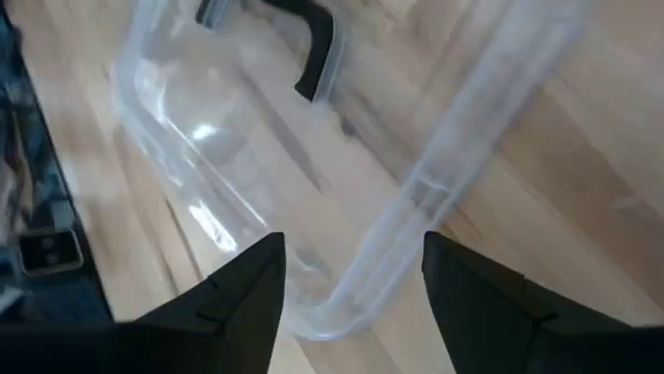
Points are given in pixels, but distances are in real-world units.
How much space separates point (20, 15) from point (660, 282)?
0.64m

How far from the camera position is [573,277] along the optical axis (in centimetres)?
11.0

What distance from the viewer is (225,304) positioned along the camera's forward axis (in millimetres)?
61

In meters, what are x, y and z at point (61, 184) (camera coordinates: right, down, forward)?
(-0.290, -0.003, 0.373)

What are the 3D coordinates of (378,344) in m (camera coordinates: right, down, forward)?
(0.020, 0.067, 0.152)

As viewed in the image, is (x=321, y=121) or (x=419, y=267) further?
(x=321, y=121)

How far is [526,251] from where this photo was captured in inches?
4.61

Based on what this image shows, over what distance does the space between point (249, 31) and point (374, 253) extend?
0.444 ft

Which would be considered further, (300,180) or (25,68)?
(25,68)

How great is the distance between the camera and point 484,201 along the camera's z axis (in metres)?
0.12

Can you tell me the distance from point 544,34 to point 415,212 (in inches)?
2.87

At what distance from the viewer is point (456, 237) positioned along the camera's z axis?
0.13 meters

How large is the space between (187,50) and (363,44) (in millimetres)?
136

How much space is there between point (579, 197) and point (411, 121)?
6.1 centimetres

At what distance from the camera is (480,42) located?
123mm

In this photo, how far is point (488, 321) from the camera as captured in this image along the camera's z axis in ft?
0.24

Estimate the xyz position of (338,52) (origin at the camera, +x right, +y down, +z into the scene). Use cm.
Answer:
(0.3, -6.0, 15.7)

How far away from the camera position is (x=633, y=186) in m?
0.10

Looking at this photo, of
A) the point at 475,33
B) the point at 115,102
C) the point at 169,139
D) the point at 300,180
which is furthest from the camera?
the point at 115,102

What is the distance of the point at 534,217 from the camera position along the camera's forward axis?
4.54 inches

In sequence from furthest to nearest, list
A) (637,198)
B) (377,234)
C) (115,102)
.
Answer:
(115,102) > (377,234) > (637,198)

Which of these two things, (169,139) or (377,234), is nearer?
(377,234)
